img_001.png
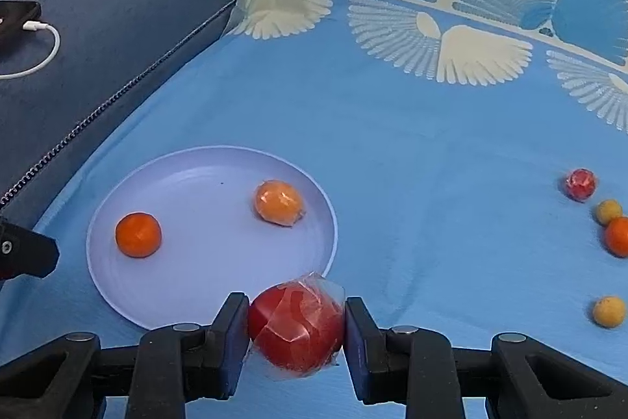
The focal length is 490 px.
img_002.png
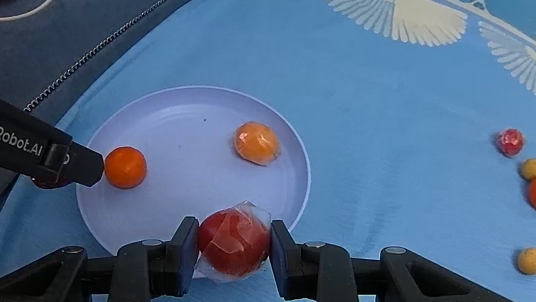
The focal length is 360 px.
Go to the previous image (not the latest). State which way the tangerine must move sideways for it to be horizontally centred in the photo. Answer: Left.
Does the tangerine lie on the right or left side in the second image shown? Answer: Left.
